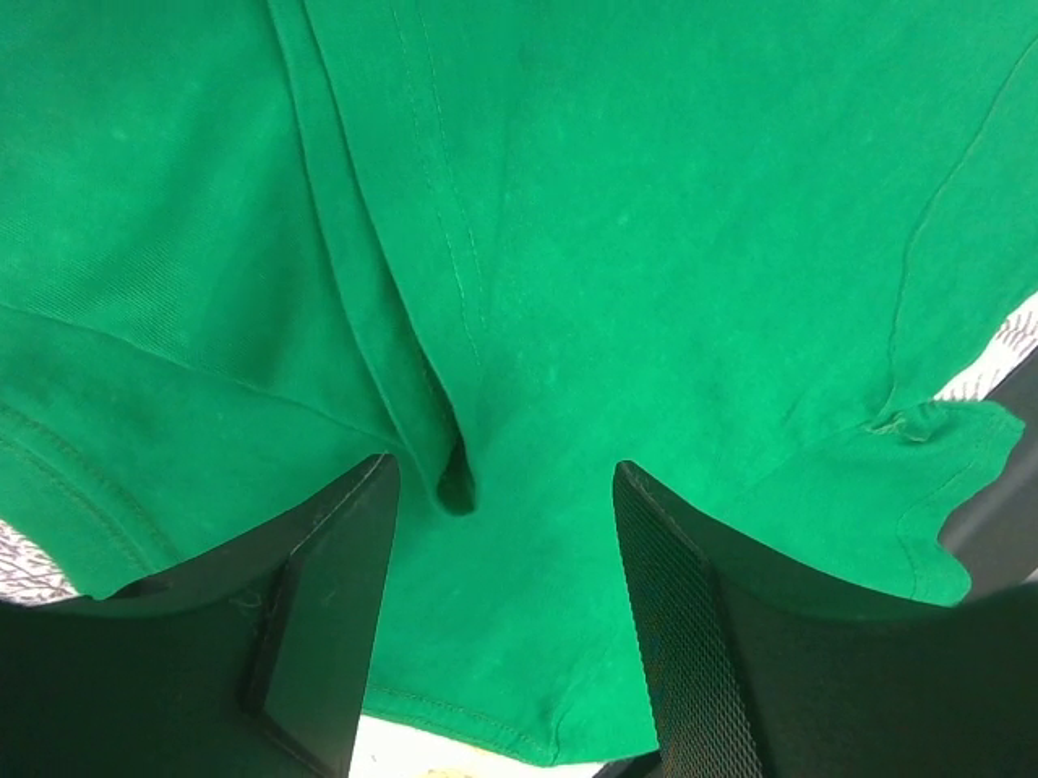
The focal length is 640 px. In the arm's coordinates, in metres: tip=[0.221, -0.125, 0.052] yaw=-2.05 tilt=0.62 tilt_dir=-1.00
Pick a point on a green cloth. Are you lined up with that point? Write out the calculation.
Green cloth: at (516, 247)
Spot straight below the gripper: (475, 438)
Offset right in the image ~ 0.017 m
Offset up in the image ~ 0.047 m
Image right, in the arm's axes = (cos(yaw), sin(yaw)) = (cos(-2.05), sin(-2.05)) = (-0.461, -0.887)
Image up, in the arm's axes = (-sin(yaw), cos(yaw)) = (0.887, -0.461)
Move = offset right * image right + offset up * image up = 0.017 * (-0.461, -0.887) + 0.047 * (0.887, -0.461) = (0.034, -0.037) m
Target = tip + move = (0.221, -0.125) + (0.034, -0.037) = (0.255, -0.162) m
Distance to move = sqrt(0.034**2 + (-0.037)**2) = 0.050 m
Lined up (within 0.02 m)? 0.050 >= 0.02, so no
